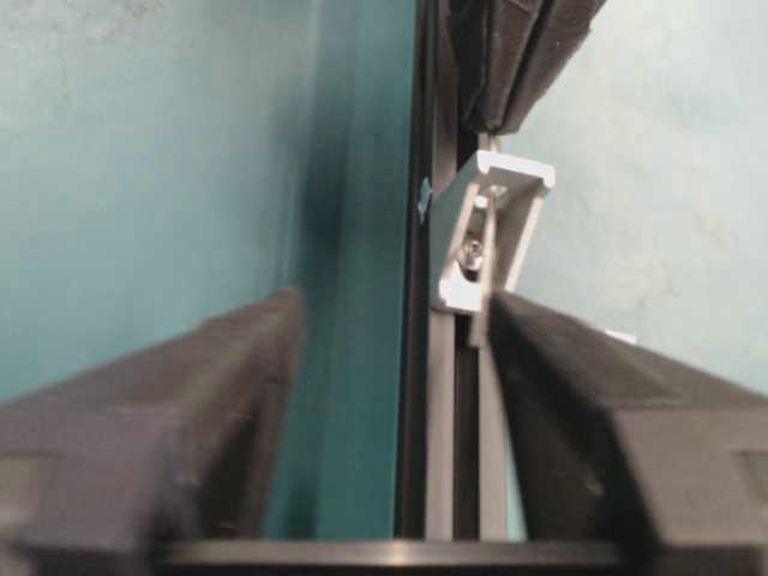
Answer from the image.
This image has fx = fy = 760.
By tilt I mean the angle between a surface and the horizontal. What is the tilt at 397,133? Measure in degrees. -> 0
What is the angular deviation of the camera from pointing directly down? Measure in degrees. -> 30
